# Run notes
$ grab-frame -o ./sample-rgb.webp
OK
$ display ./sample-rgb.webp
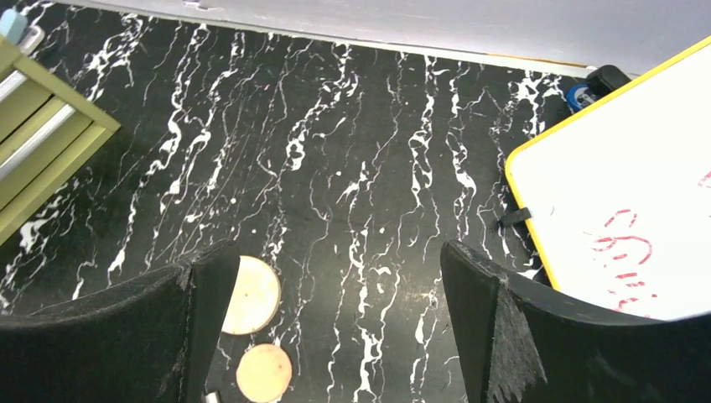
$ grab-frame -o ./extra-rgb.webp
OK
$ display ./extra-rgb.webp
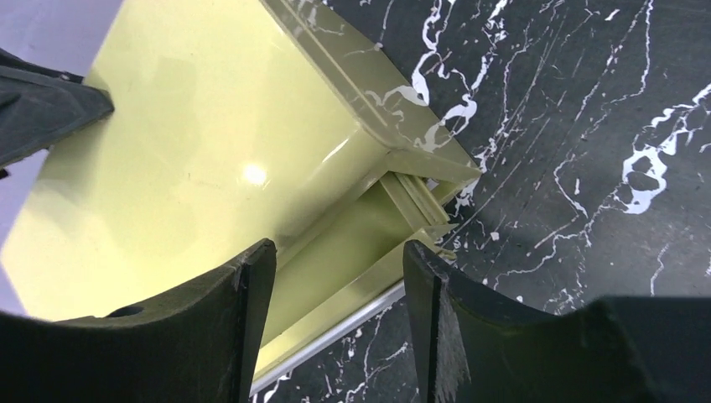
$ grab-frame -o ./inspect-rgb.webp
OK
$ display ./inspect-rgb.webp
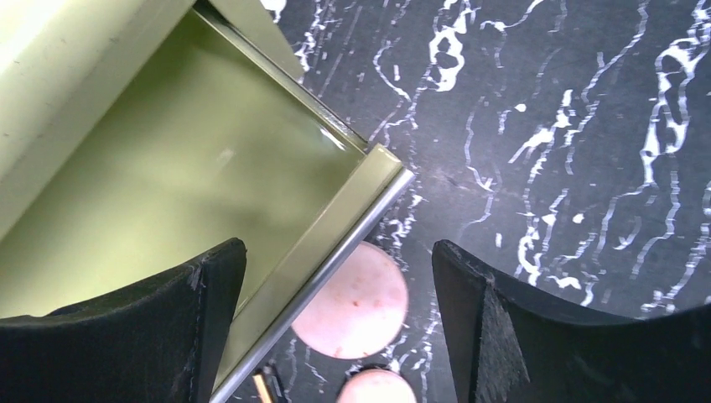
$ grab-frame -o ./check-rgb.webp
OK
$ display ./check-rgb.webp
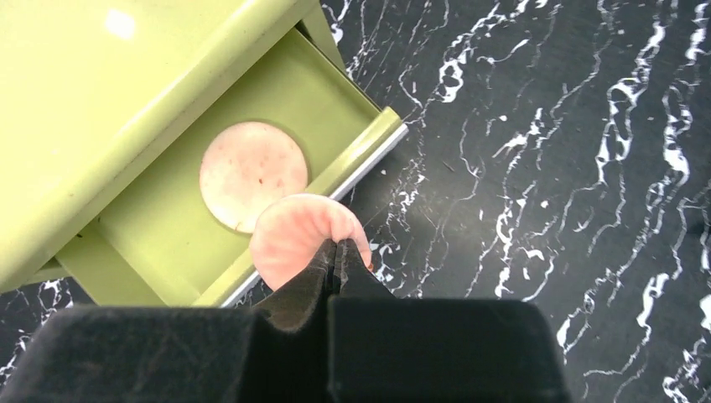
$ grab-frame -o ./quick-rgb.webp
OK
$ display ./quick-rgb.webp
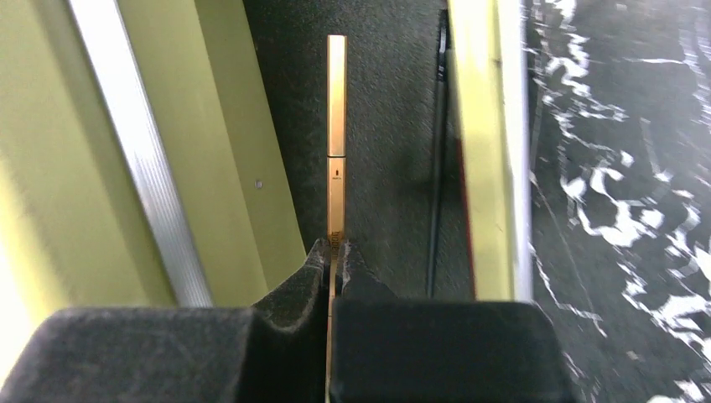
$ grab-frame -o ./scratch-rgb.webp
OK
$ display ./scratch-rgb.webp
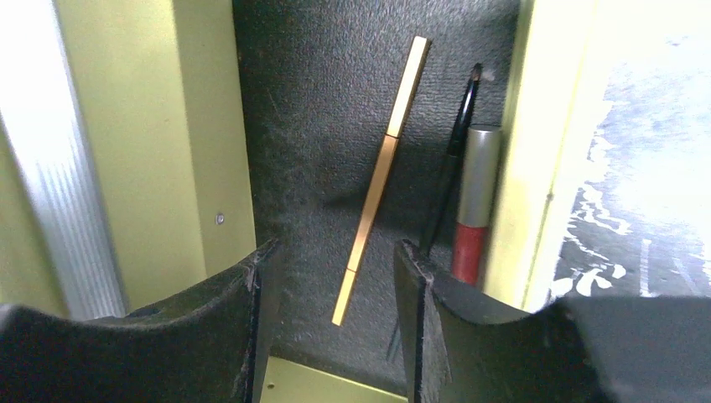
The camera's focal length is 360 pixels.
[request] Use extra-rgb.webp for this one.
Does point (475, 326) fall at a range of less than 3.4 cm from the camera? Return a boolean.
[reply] false
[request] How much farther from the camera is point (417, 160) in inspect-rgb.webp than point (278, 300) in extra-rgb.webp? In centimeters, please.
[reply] 5.2 cm
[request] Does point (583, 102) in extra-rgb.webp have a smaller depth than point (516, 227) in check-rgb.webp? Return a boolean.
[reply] true
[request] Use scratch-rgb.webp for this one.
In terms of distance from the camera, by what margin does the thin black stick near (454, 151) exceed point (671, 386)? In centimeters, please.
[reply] 13.1 cm
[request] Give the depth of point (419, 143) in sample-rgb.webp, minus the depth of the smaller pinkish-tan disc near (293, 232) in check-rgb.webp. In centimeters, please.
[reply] 31.4 cm
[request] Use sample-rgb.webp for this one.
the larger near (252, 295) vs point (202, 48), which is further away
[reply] point (202, 48)
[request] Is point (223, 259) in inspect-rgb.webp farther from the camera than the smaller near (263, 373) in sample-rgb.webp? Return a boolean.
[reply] false
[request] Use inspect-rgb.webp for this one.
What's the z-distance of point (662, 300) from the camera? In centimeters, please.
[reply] 26.6 cm
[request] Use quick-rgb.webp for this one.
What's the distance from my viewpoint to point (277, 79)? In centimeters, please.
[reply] 21.4 cm
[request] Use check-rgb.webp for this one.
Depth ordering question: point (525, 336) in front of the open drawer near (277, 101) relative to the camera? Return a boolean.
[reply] true
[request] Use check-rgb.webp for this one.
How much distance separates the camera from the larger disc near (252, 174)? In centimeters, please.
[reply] 27.9 cm
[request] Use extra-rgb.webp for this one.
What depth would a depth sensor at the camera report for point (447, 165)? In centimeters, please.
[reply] 21.3 cm
